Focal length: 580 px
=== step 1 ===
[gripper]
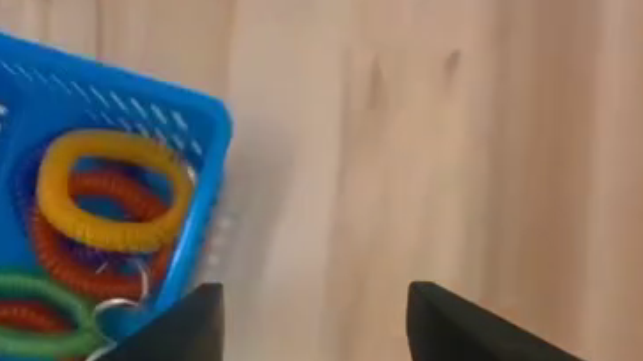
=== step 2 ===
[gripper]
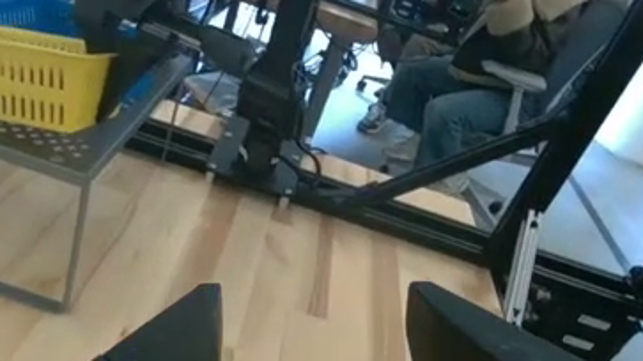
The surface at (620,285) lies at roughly 86.8 cm from the camera.
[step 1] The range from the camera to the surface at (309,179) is 20.9 cm.
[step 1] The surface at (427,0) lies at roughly 21.4 cm from the camera.
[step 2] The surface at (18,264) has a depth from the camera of 52.6 cm.
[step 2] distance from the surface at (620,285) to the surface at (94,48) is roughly 80.1 cm
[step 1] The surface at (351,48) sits 21.4 cm from the camera.
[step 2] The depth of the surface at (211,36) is 39.6 cm.
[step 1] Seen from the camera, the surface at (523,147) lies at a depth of 20.5 cm.
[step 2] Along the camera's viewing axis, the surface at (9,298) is 48.9 cm out.
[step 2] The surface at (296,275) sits 66.5 cm from the camera.
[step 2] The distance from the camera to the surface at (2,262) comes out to 52.0 cm.
